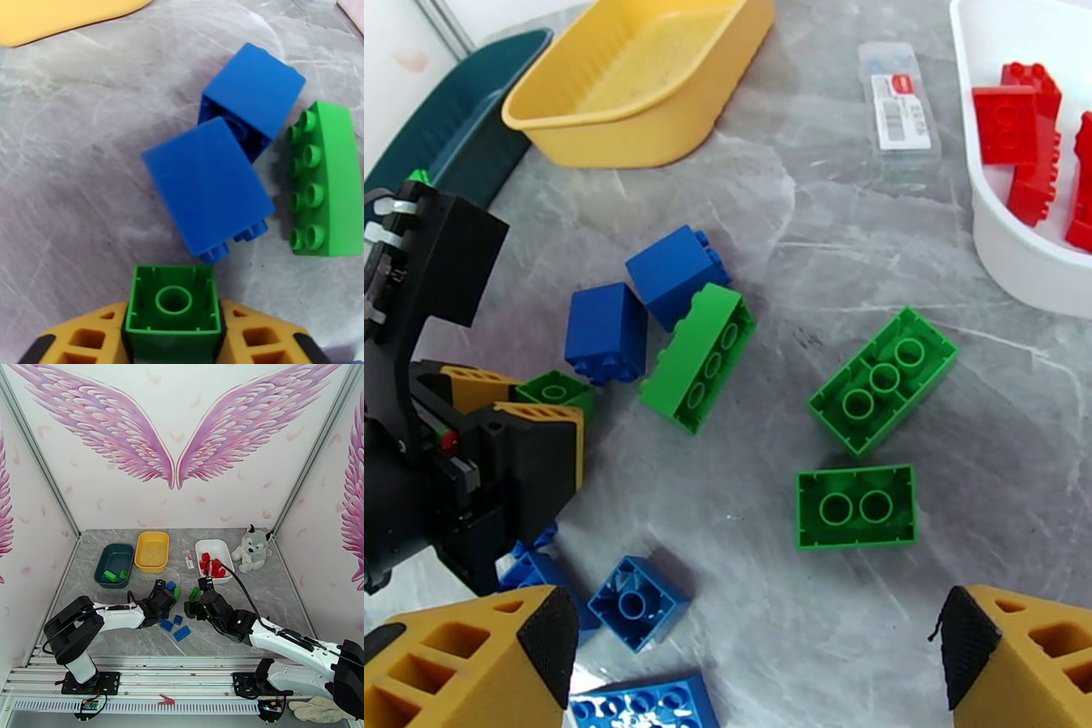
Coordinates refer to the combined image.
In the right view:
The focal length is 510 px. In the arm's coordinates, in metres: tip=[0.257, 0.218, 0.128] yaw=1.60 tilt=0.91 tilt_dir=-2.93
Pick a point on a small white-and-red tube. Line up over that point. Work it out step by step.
Small white-and-red tube: pixel (898, 96)
Spot straight below the gripper: (823, 593)
Offset right in the image ≈ 0.069 m
Offset up in the image ≈ 0.273 m
Image right, in the arm's axes = (cos(yaw), sin(yaw)) = (cos(1.60), sin(1.60)) = (-0.029, 1.000)
Image up, in the arm's axes = (-sin(yaw), cos(yaw)) = (-1.000, -0.029)
Move = offset right × image right + offset up × image up = 0.069 × (-0.029, 1.000) + 0.273 × (-1.000, -0.029) = (-0.275, 0.061) m
Goal = tip + move = (0.257, 0.218) + (-0.275, 0.061) = (-0.018, 0.279) m
Length of the move = √((-0.275)² + 0.061²) = 0.282 m
Lined up already (within 0.02 m)? 0.282 ≥ 0.02, so no
